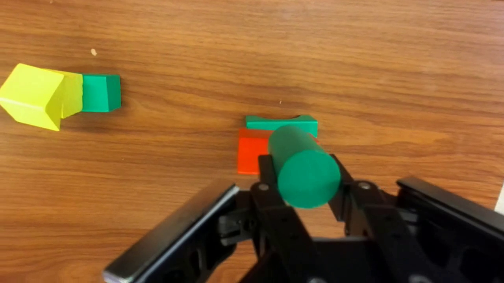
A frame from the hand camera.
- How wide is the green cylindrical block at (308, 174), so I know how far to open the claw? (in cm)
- 2.8 cm
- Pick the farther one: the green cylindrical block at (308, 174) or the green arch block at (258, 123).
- the green arch block
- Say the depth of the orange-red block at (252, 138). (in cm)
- 21.1 cm
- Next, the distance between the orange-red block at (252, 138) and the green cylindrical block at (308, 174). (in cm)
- 7.6 cm
